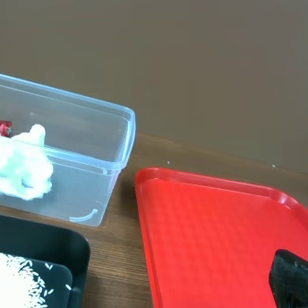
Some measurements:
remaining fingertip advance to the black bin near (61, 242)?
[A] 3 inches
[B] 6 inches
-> B
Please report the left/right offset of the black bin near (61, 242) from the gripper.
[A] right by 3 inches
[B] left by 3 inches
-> B
